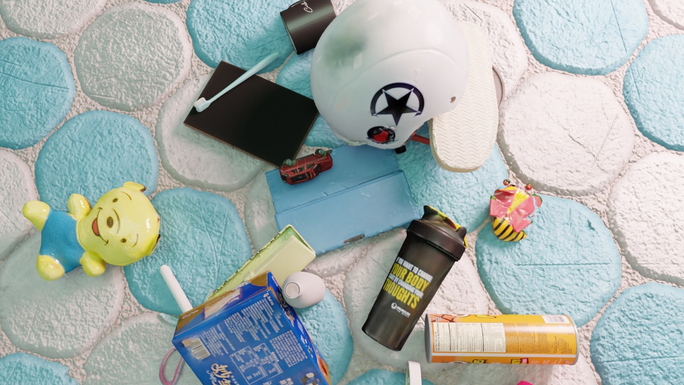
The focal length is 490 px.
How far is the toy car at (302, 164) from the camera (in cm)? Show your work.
Opposite edges: (280, 176), (332, 158)
Actual size across the view ≈ 9.2 cm
Size in the image = √((332 − 280)² + (176 − 158)²) = 55 px
Distance = focal length × actual size ÷ size in the image = 490 × 9.2 ÷ 55 = 82.0 cm
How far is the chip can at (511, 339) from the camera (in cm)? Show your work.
Opposite edges: (425, 339), (578, 339)
Actual size across the view ≈ 23.5 cm
Size in the image = 578 − 425 = 153 px
Distance = focal length × actual size ÷ size in the image = 490 × 23.5 ÷ 153 = 75.3 cm
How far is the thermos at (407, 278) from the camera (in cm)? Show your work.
Opposite edges: (448, 217), (371, 338)
Actual size across the view ≈ 22.6 cm
Size in the image = √((448 − 371)² + (338 − 217)²) = 143 px
Distance = focal length × actual size ÷ size in the image = 490 × 22.6 ÷ 143 = 77.4 cm
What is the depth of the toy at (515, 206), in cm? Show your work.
Opposite edges: (507, 179), (507, 241)
Actual size across the view ≈ 10.1 cm
Size in the image = 241 − 179 = 62 px
Distance = focal length × actual size ÷ size in the image = 490 × 10.1 ÷ 62 = 79.8 cm
